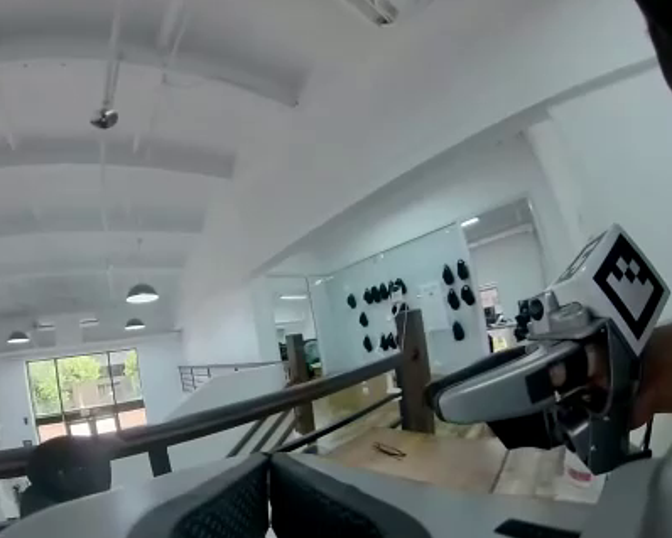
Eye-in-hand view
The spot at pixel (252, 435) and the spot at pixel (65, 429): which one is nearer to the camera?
The spot at pixel (252, 435)

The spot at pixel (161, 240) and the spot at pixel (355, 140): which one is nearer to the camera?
The spot at pixel (355, 140)

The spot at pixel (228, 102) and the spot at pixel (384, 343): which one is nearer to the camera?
The spot at pixel (228, 102)

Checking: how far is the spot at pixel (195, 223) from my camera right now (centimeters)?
Approx. 422 centimeters

